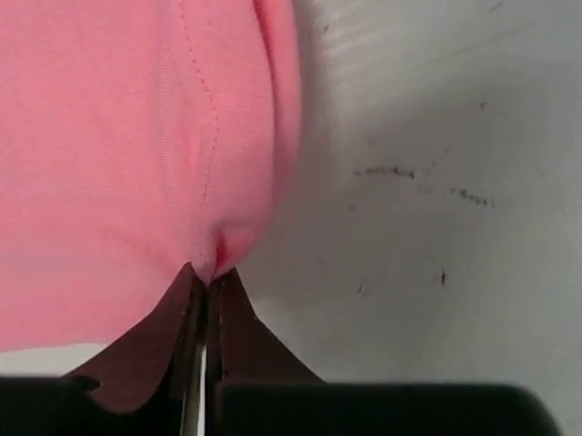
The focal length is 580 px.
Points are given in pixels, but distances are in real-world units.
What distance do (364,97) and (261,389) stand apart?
11.6cm

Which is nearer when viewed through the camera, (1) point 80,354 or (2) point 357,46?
(2) point 357,46

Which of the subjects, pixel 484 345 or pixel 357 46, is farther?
pixel 484 345

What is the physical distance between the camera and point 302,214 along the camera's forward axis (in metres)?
0.159

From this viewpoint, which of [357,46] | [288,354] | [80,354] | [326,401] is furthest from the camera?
[80,354]

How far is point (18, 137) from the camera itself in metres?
0.151

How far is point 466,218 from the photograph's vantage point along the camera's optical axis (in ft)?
0.508

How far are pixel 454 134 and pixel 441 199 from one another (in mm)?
18

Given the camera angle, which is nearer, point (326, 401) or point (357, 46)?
point (326, 401)

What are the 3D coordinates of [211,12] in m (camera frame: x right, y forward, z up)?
(-0.018, 0.129, 0.047)

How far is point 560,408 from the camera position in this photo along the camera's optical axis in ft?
0.604

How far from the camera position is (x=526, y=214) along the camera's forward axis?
153 mm

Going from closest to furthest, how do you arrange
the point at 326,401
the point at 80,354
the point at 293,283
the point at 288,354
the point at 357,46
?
1. the point at 326,401
2. the point at 288,354
3. the point at 357,46
4. the point at 293,283
5. the point at 80,354

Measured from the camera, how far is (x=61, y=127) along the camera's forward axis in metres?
0.148

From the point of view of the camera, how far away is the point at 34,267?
0.565 ft

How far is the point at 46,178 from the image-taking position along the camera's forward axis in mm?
156

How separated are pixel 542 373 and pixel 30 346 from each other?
0.165 m

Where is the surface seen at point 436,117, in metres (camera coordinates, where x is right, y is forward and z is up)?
(0.035, 0.142, 0.024)

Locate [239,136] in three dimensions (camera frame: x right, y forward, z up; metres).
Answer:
(-0.013, 0.142, 0.020)

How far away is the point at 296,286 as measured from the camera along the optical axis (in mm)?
171

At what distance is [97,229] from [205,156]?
4.3cm

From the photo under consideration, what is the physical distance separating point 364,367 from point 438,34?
102 mm

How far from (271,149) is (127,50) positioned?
43 millimetres
